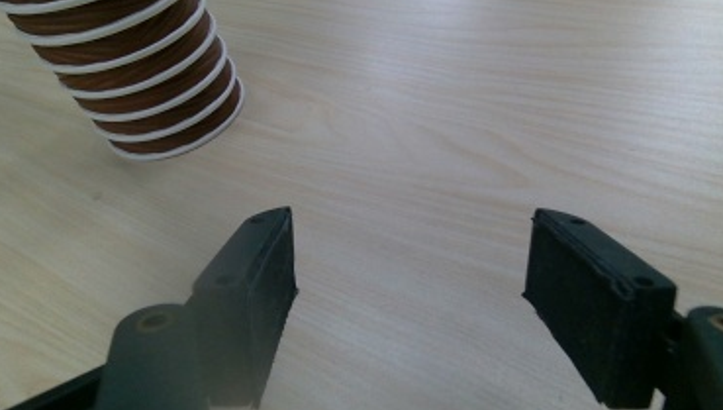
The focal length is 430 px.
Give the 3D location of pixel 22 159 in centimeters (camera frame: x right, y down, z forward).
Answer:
(-20.7, -2.7, 26.5)

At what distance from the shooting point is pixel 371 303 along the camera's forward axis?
0.548ft

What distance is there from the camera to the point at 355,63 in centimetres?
27.4

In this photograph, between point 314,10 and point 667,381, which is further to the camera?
point 314,10

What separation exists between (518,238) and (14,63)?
0.407m

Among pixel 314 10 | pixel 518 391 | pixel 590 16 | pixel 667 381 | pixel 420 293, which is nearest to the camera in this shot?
pixel 667 381

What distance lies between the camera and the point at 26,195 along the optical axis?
0.796 feet

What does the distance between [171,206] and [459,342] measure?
0.155m

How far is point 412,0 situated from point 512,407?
0.282 m

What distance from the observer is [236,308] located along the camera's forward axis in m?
0.070

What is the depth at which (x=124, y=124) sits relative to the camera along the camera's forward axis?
22.7 centimetres

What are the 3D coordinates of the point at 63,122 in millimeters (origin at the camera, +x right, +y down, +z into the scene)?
(-195, -54, 284)

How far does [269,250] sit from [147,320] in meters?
0.025

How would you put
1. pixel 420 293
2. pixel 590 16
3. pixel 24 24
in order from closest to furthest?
pixel 420 293 → pixel 24 24 → pixel 590 16

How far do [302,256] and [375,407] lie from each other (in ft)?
0.231

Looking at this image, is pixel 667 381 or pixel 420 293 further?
pixel 420 293

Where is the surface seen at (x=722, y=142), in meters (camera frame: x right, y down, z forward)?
(0.165, -0.029, 0.190)

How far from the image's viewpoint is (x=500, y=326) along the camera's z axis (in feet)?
0.502

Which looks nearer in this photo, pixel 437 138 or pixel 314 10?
pixel 437 138

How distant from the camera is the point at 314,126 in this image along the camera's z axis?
0.241 metres

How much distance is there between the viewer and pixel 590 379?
0.077 metres

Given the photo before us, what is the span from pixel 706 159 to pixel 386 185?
0.144 meters

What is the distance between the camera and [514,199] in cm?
18.8
